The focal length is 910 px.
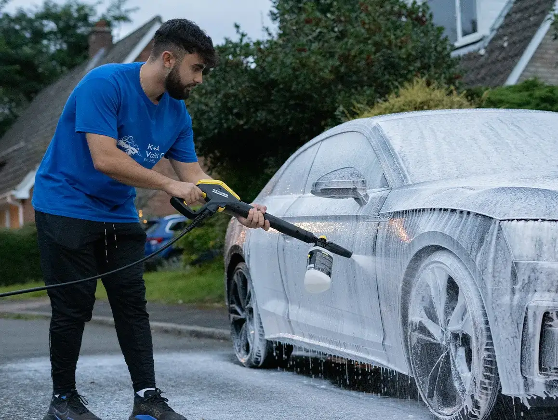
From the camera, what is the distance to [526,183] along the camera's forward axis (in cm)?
388

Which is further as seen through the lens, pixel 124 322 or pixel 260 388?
pixel 260 388

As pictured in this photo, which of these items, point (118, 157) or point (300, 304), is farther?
point (300, 304)

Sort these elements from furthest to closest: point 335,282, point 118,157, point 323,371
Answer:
1. point 323,371
2. point 335,282
3. point 118,157

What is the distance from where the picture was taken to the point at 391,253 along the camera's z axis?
4359 mm

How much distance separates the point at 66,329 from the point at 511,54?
39.3ft

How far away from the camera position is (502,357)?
11.5 ft

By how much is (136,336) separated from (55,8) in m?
41.8

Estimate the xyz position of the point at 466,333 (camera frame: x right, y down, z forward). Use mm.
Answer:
(772, 510, 3770)

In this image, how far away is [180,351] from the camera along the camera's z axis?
7707mm

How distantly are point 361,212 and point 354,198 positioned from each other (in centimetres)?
10

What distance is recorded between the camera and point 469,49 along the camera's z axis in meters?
16.7

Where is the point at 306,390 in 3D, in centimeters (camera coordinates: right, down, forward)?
(16, 107, 543)

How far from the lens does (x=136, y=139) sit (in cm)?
436

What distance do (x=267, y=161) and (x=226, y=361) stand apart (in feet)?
20.7

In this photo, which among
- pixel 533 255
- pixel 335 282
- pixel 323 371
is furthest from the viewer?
pixel 323 371

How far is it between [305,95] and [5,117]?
34.4 m

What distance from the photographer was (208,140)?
43.9ft

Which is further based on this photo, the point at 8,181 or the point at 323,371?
the point at 8,181

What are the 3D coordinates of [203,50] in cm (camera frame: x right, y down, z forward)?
(-35, -73, 421)

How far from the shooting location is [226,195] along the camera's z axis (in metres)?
4.36

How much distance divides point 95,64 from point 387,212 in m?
31.9

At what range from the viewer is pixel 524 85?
9656 mm
